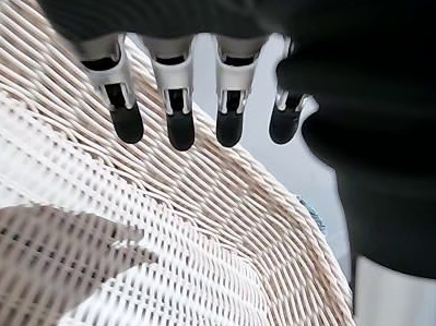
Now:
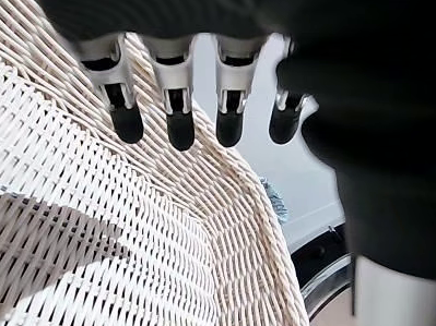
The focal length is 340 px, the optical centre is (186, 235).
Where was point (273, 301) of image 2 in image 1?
[329, 315]
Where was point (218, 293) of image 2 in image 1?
[271, 311]
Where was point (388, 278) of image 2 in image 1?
on the gripper
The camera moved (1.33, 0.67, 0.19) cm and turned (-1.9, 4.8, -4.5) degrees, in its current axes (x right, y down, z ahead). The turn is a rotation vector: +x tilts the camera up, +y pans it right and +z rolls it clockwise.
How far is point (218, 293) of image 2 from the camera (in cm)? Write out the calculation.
Same point in image 1: (271, 311)
Lens distortion: small
Corrected for the turn = (271, 311) rotated by (1.9, -4.8, 4.5) degrees = (235, 303)
Shift in x = 235 - 218 = 17 px
Pixels from centre = 235 - 186 = 49 px
Depth = (focal length * move right - pixels from centre * move ahead) / shift = (340 * 1.33 - 49 * 0.19) / 17 = (452.2 - 9.31) / 17 = 442.89 / 17 = 26.1 cm
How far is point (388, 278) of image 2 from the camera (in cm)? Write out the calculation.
Same point in image 1: it moves with the camera, so can't triangulate
Estimated depth ~ 6.3 cm
